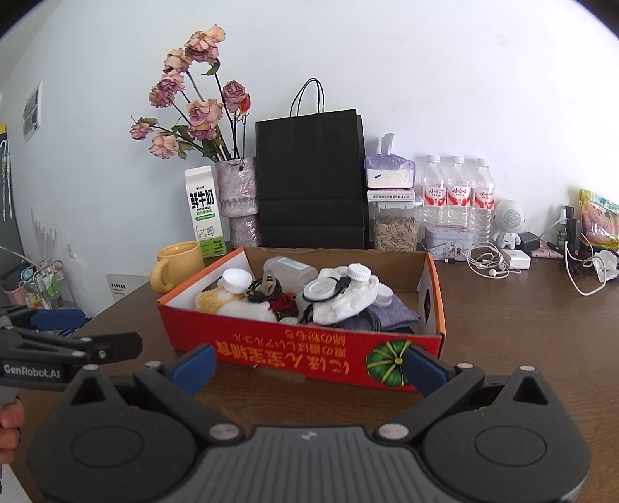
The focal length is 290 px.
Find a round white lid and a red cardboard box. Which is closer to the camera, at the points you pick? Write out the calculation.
Round white lid: at (358, 271), depth ≈ 34.3 cm
Red cardboard box: at (362, 358), depth ≈ 25.7 cm
Comparison: 25.7 < 34.3
Answer: red cardboard box
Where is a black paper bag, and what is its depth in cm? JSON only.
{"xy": [310, 175], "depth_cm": 61.6}
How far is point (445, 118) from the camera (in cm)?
55.9
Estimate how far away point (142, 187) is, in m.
0.90
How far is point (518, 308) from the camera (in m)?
0.37
